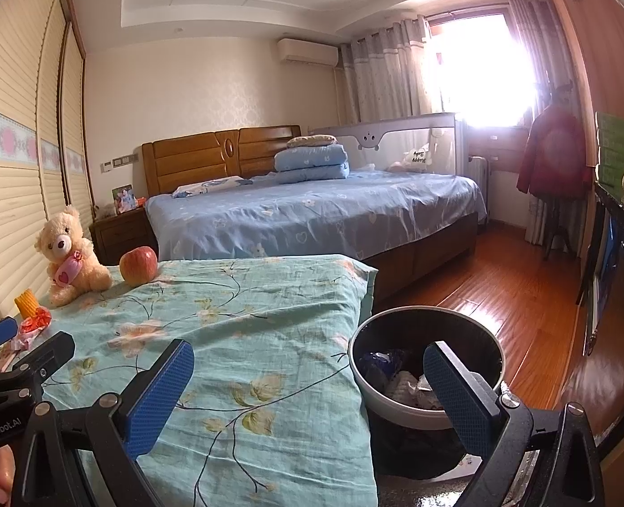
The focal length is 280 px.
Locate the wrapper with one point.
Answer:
[32, 327]

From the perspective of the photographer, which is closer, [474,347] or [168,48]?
[474,347]

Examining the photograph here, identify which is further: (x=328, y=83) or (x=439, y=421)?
(x=328, y=83)

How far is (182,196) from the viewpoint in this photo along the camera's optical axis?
204.2cm

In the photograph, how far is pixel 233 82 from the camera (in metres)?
2.51

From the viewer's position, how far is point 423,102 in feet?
7.70

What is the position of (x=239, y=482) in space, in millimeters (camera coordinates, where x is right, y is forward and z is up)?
(-53, 145, -167)

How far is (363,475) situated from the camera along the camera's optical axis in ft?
0.52

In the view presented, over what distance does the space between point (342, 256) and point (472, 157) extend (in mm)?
2041

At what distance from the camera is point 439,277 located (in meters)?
1.44

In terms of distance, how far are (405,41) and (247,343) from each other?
3.24 m

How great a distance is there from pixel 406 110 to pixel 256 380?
3.04 m

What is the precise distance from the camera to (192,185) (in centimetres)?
228.5

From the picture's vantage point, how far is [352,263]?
1.821ft

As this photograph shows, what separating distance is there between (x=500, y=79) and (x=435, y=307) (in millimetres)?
2672

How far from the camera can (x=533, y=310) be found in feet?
3.29

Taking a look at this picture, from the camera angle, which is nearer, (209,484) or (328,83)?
(209,484)

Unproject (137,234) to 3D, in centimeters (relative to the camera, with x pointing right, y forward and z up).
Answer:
(-147.9, 201.5, 17.6)
